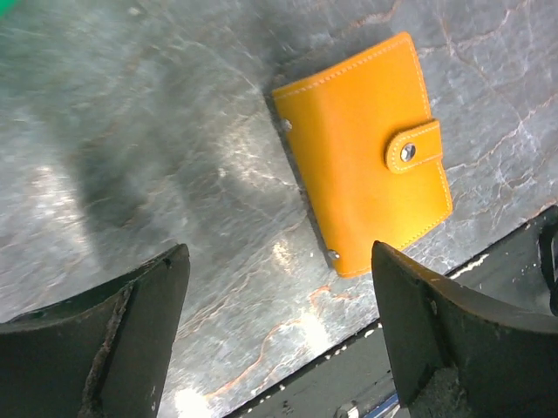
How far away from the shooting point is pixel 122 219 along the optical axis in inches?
5.84

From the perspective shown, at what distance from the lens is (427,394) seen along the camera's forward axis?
0.093 meters

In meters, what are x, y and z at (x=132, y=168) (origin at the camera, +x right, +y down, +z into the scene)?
(-0.065, -0.018, 0.146)

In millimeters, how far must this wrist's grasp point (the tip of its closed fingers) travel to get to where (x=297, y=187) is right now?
43

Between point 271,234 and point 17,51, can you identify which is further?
point 271,234

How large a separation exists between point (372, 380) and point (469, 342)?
0.174m

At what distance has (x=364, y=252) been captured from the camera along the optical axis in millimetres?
179

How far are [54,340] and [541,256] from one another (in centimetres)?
31.8

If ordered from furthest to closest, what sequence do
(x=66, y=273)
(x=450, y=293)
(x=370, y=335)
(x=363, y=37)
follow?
(x=370, y=335) > (x=363, y=37) > (x=66, y=273) > (x=450, y=293)

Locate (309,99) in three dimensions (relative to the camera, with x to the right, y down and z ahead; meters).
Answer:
(0.011, -0.049, 0.151)

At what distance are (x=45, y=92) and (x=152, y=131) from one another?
40mm

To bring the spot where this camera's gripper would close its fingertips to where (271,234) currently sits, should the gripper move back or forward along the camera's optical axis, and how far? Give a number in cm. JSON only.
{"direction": "forward", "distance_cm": 2.8}

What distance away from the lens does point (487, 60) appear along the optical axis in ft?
0.684

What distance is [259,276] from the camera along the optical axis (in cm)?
17.9

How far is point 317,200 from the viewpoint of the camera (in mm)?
171

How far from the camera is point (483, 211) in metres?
0.233

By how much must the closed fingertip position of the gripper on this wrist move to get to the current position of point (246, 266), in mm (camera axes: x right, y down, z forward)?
(-17, 10, 26)

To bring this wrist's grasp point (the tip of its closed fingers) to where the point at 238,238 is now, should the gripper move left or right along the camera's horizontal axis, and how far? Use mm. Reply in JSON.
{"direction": "left", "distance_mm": 21}

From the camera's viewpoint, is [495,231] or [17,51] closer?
[17,51]

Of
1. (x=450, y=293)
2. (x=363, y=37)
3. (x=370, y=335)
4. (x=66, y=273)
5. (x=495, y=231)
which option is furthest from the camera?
(x=495, y=231)

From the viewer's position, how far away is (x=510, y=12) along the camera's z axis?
0.681 feet

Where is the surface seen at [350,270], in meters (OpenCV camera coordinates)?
(0.035, 0.032, 0.183)

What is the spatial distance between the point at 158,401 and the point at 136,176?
0.089m

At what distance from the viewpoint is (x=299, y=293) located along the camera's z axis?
0.624 feet

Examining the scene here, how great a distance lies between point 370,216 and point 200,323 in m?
0.102

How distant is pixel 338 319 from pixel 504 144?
16.1cm

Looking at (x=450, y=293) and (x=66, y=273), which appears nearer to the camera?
(x=450, y=293)
